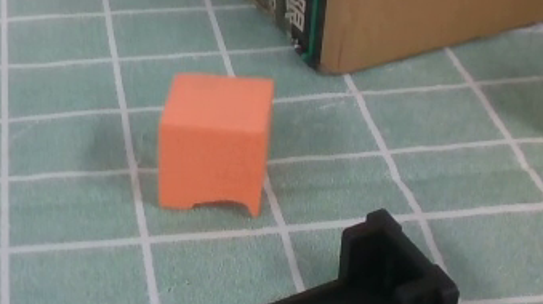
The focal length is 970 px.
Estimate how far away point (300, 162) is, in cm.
36.8
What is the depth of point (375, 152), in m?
0.371
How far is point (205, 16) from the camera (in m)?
0.453
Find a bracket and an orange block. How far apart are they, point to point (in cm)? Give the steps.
Bracket: at (357, 303), depth ≈ 30.5 cm
Orange block: at (213, 143), depth ≈ 32.7 cm
Offset in the image plane ≈ 6.8 cm
Depth offset = 32.7 − 30.5 = 2.2 cm
Distance = √(offset in the image plane² + depth offset²) = √(6.8² + 2.2²) = 7.1 cm
